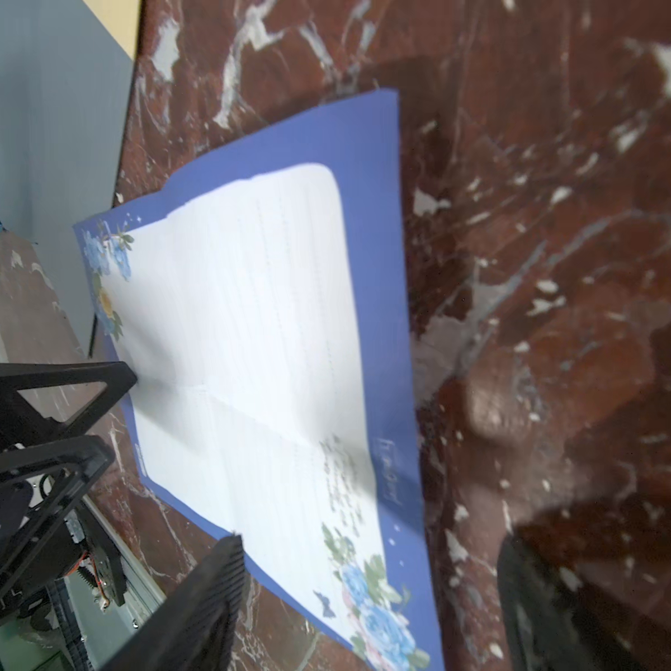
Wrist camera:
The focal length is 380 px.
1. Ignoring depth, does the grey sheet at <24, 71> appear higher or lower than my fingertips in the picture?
Higher
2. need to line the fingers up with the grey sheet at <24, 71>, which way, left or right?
Left
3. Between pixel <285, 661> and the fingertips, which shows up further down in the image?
Pixel <285, 661>
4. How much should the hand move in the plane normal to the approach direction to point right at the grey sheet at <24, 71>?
Left by 8.2 in, up by 4.8 in
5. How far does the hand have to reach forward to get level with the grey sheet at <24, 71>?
8.0 in
